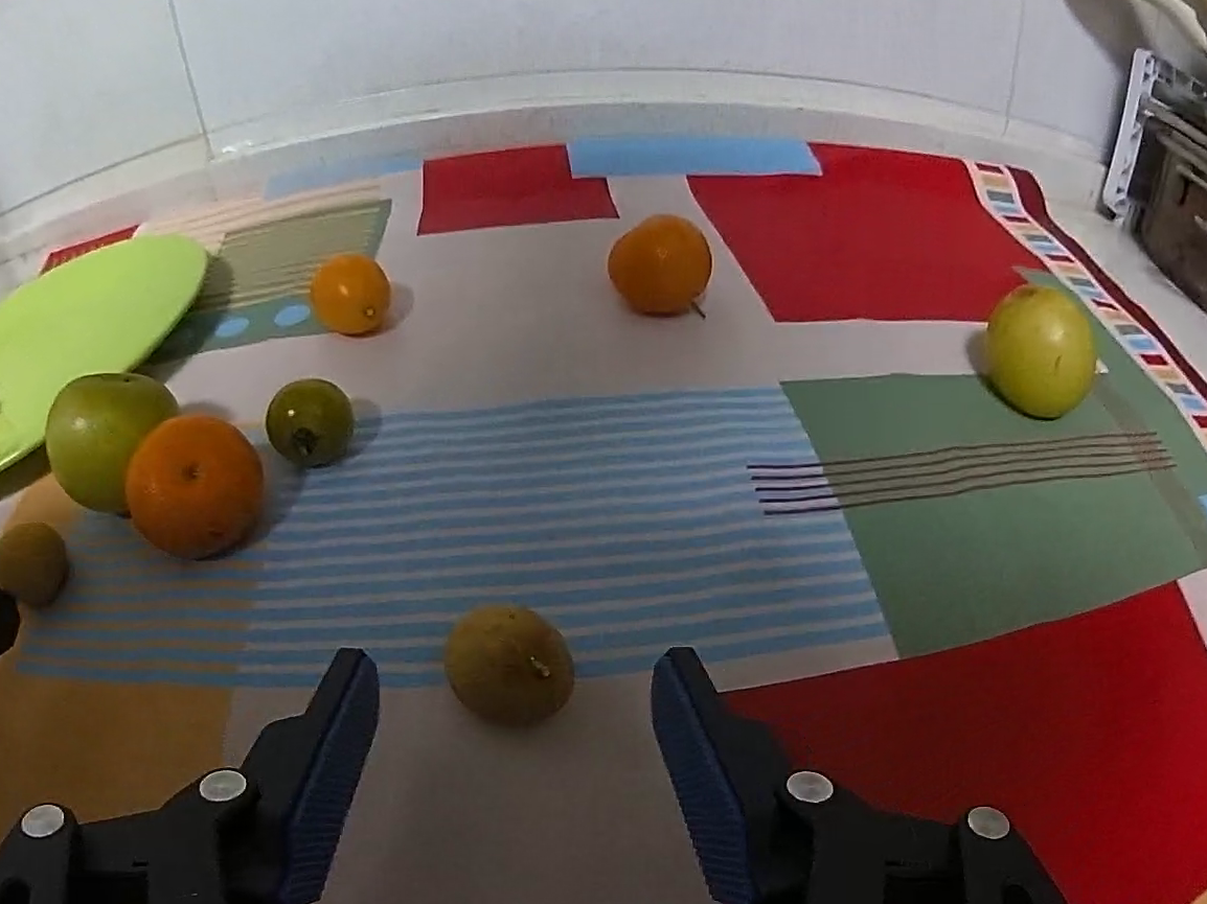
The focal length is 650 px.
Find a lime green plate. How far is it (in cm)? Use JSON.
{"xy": [86, 322], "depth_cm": 29.6}
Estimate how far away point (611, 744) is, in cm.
13.4
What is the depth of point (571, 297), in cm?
25.9
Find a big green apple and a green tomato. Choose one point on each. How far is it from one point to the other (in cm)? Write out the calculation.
Big green apple: pixel (103, 438), depth ≈ 16.9 cm
Green tomato: pixel (310, 418), depth ≈ 18.9 cm
Offset in the image plane ≈ 6.4 cm
Depth offset = 18.9 − 16.9 = 2.0 cm
Total distance = √(offset in the image plane² + depth offset²) = √(6.4² + 2.0²) = 6.7 cm
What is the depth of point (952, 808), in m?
0.109
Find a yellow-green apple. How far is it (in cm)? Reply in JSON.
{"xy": [1040, 353], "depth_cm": 17.0}
